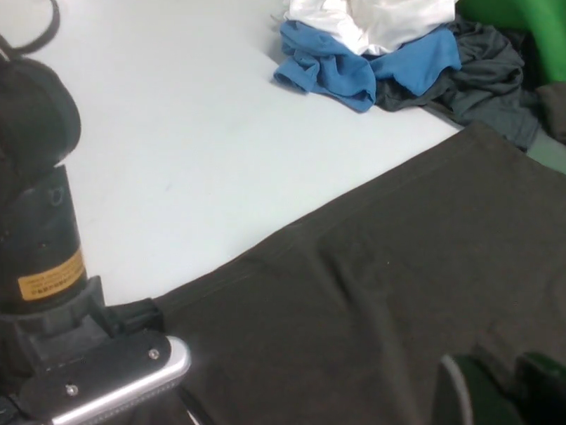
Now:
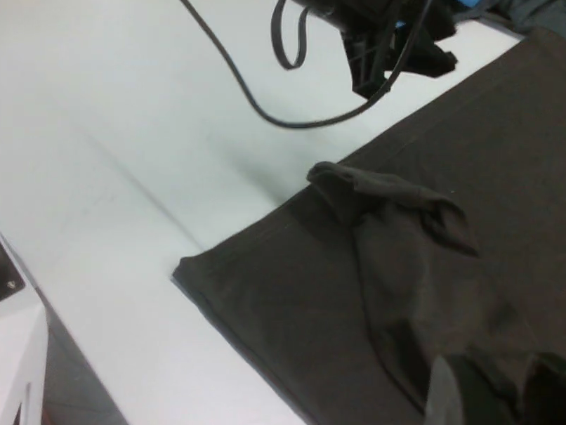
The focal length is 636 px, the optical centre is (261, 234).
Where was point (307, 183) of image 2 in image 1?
[258, 242]
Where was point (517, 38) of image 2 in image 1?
[456, 128]
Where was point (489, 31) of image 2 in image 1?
[432, 119]
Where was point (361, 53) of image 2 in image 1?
moved
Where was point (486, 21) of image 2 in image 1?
[431, 109]
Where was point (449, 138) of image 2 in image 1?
[389, 212]
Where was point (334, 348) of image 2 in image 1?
[270, 400]
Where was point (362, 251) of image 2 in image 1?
[303, 311]
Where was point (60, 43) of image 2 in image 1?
hidden
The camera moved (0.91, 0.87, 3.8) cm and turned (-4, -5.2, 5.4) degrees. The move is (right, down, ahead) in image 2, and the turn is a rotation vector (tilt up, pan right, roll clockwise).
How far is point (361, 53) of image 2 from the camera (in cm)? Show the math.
Same point in image 1: it moved, so can't triangulate
Estimated depth ≈ 47.1 cm
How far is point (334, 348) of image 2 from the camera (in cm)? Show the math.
Same point in image 1: (270, 400)
Lens distortion: small
Corrected for the turn = (270, 400) rotated by (4, 5.2, -5.4) degrees = (341, 350)
Shift in x = 341 − 334 = 7 px, too small to triangulate
Estimated depth ≈ 48.5 cm
